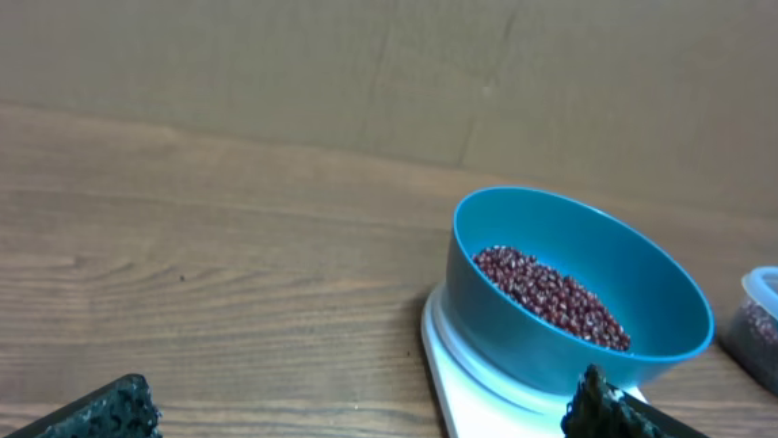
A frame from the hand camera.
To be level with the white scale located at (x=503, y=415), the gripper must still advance 0.12 meters.
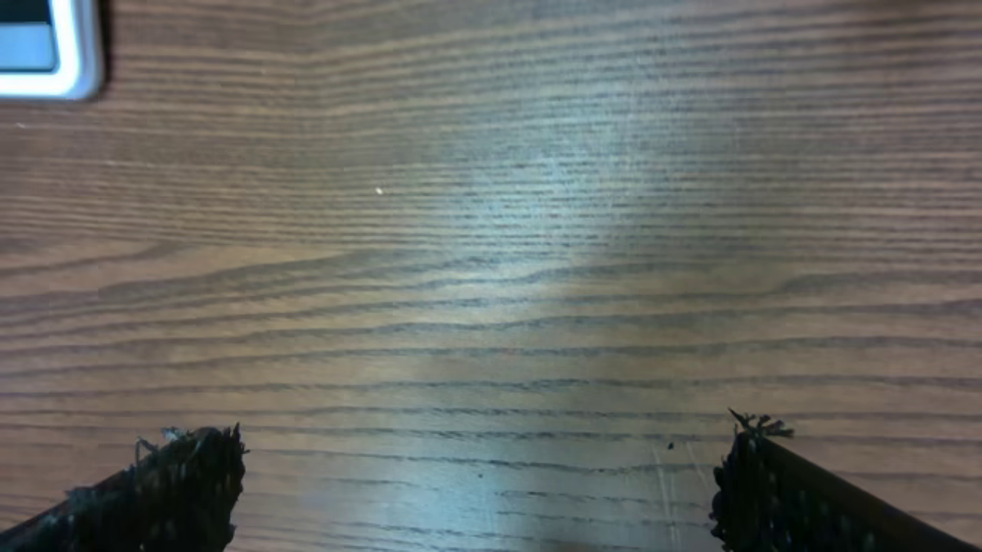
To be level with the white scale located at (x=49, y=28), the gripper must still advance 0.12 meters.
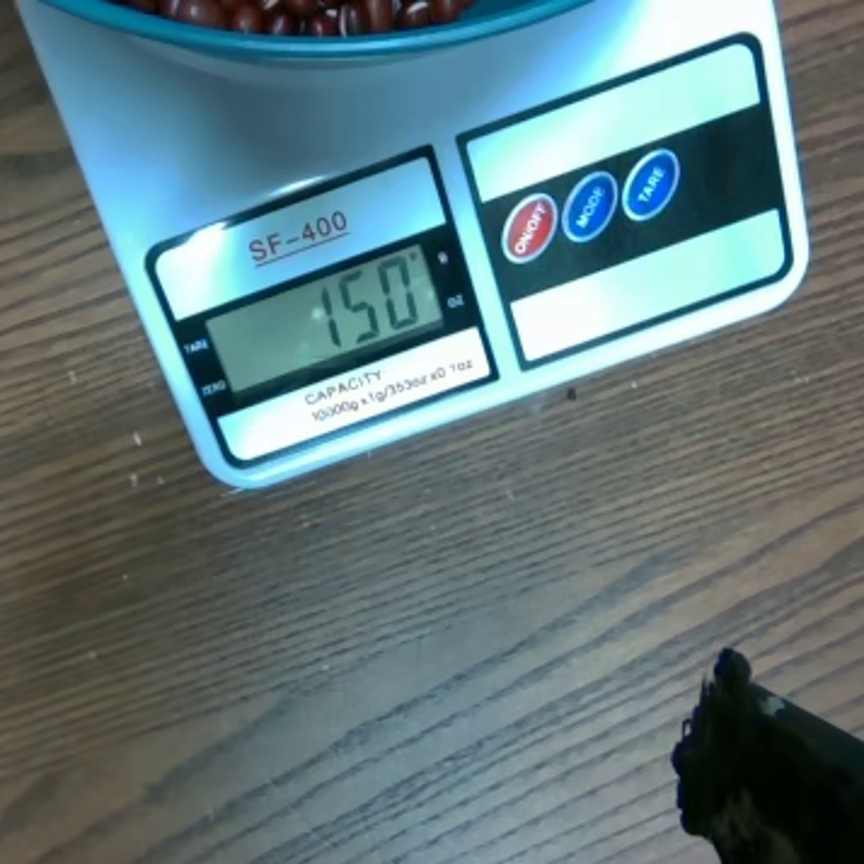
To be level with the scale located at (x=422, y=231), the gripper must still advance 0.11 meters.
